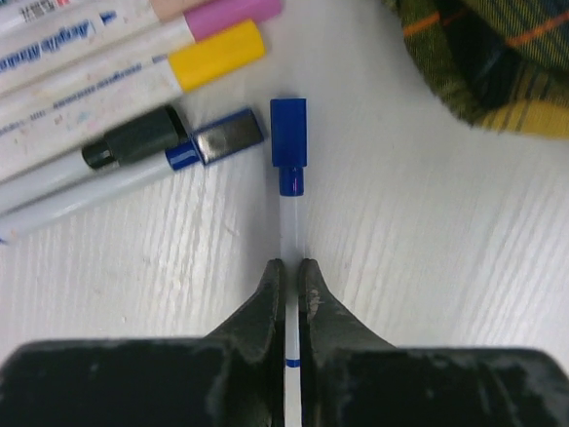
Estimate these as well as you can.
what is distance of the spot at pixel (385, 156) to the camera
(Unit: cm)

roughly 14.2 cm

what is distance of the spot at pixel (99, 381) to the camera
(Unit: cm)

roughly 3.3 cm

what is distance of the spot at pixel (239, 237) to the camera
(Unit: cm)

roughly 14.7 cm

